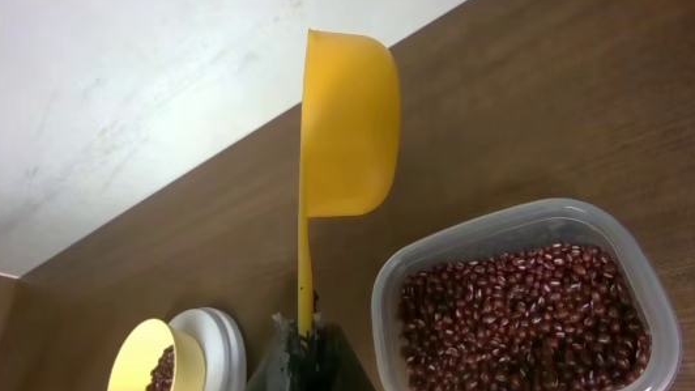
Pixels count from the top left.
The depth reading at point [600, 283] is 10.4 in.
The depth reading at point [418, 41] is 19.3 in.
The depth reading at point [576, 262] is 10.9 in.
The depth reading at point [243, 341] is 18.3 in.
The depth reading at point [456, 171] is 15.5 in.
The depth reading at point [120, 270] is 27.9 in.
